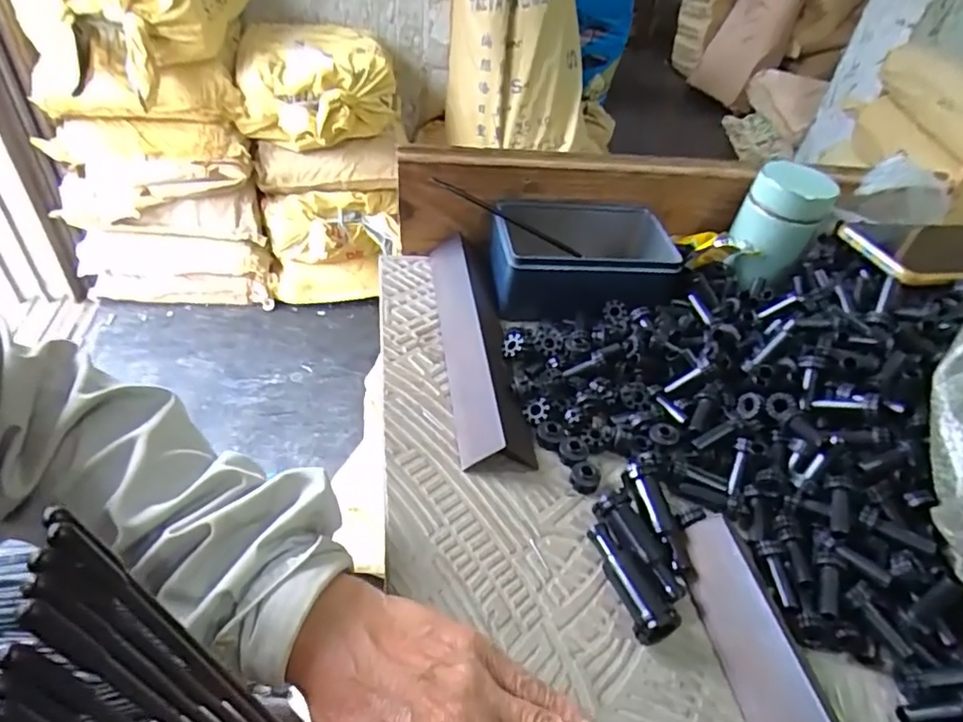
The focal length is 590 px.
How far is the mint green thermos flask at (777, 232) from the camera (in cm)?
51.3
